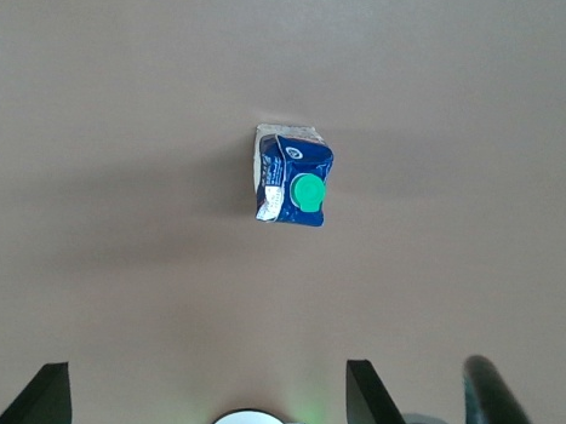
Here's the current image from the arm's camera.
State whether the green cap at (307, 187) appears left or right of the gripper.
right
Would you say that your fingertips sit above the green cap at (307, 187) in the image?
no
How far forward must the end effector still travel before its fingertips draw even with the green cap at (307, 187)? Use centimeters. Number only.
27.3
